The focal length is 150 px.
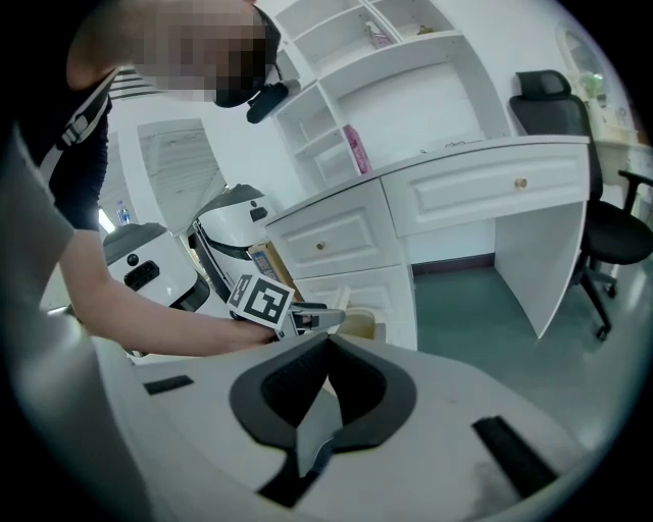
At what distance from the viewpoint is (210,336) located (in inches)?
7.27

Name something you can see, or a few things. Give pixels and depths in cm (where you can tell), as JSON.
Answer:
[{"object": "white desk", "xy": [491, 188]}, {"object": "bin", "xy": [360, 327], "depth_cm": 45.4}, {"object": "office chair", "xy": [612, 229]}]

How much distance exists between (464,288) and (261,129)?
1.882 metres

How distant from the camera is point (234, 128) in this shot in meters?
1.068

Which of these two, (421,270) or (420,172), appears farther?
(421,270)

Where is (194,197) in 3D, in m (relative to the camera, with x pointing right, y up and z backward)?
(-3.998, 1.766, -3.614)

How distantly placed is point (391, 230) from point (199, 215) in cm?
115.2

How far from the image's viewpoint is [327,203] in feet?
1.222

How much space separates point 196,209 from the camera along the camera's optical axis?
4.150m

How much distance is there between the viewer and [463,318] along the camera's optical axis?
2.052ft

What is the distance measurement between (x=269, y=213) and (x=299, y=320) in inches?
42.30

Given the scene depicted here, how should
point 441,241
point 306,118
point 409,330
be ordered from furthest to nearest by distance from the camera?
point 441,241
point 306,118
point 409,330

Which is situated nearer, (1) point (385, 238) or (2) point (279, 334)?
(2) point (279, 334)

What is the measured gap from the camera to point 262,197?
1.110 m

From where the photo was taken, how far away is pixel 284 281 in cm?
71.3

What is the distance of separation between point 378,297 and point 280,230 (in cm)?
37.5

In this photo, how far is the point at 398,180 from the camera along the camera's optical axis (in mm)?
287

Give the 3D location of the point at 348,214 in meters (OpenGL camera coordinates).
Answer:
(0.053, 0.101, -0.367)
